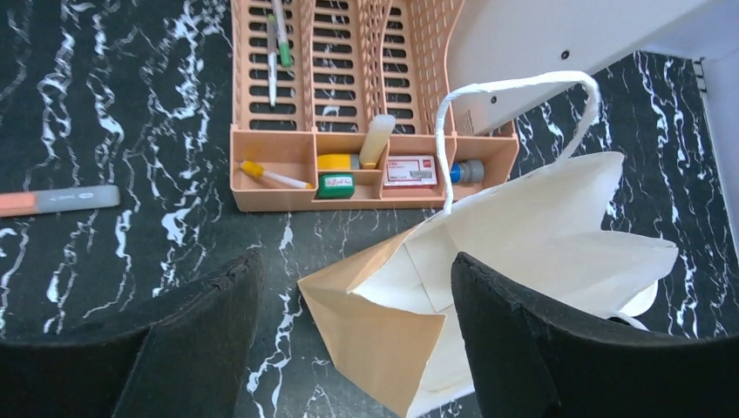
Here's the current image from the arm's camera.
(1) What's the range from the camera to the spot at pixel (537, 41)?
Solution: 37.2 centimetres
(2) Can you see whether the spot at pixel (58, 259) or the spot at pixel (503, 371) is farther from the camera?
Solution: The spot at pixel (58, 259)
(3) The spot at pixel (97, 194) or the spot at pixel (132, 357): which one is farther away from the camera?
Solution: The spot at pixel (97, 194)
